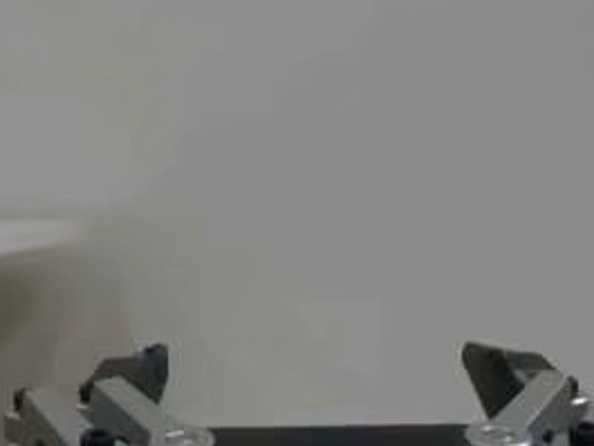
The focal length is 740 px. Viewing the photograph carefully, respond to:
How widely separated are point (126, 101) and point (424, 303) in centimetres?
34.3

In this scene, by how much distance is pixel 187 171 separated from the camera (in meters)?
0.706

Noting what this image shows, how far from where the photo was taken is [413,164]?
2.195ft

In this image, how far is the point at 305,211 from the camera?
69.0cm

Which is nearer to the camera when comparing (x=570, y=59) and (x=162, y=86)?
(x=570, y=59)

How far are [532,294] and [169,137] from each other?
36.5 cm

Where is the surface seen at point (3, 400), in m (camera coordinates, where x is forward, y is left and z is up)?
(0.762, 0.304, -0.182)

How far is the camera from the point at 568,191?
648 mm

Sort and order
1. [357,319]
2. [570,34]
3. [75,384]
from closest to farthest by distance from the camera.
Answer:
[570,34] → [357,319] → [75,384]

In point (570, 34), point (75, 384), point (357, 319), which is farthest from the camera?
point (75, 384)

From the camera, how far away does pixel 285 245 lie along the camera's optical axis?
69.7 cm

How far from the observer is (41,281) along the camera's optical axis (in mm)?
743

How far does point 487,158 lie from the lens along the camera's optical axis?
657mm

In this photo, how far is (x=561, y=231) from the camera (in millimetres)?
653

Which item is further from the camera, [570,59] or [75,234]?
[75,234]

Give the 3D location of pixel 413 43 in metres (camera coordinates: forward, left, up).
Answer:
(0.659, -0.104, 0.162)

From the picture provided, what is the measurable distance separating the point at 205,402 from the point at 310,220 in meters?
0.207

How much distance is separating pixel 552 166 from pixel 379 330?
0.213 m

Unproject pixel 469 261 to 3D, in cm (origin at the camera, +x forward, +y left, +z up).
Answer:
(66.9, -15.4, -3.4)

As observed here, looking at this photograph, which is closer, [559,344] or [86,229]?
[559,344]

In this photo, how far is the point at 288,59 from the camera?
0.680 meters

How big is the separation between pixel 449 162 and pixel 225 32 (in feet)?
0.792

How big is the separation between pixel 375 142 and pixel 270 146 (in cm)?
9.8
